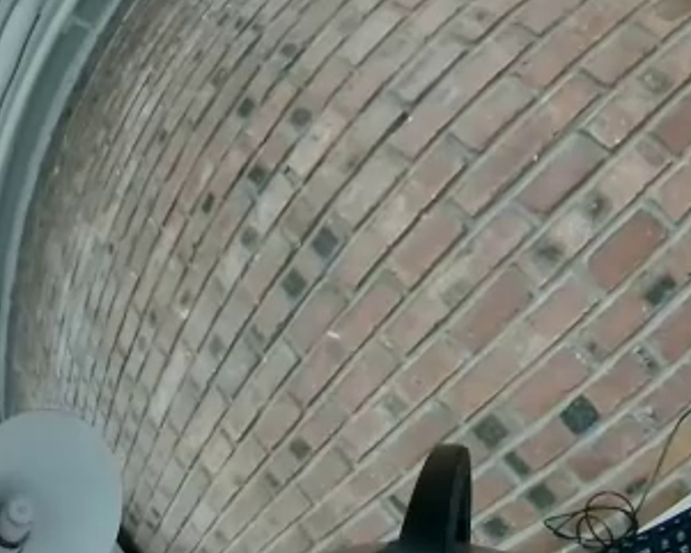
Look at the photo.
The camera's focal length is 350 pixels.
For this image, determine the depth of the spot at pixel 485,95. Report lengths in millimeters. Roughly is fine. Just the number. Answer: 420
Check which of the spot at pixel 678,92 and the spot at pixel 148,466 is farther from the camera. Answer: spot at pixel 148,466
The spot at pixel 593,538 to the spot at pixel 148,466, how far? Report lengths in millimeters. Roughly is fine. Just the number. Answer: 943
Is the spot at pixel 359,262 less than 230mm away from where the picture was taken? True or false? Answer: False.
